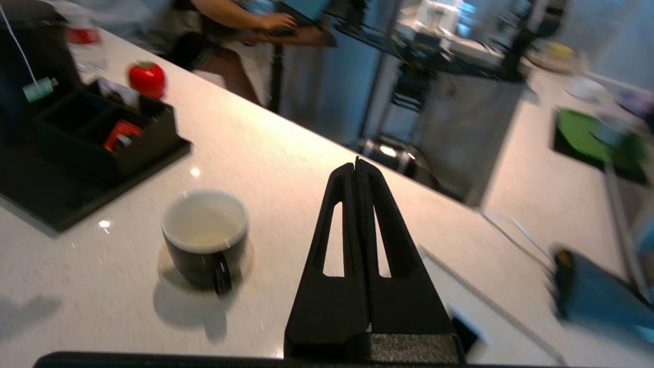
How far are the spot at (20, 275) and the spot at (370, 48) from each other, in mm? Number only.
1587
depth of the spot at (452, 77)
Use mm. Number only.
1458
distance from camera to the spot at (442, 230), in mm? Number only.
528
distance camera the spot at (194, 227)
Use mm. Number only.
386
For this image, determine the depth of the spot at (178, 255). Use mm. Number only.
337
Let me know the depth of the spot at (370, 48). Use mm. Number only.
1637
Can you tell how far the spot at (116, 155) is from the camera, in mm? Number only.
459
Determine whether the spot at (20, 275) is located at a distance greater than 200 mm from the camera. Yes or no?
yes
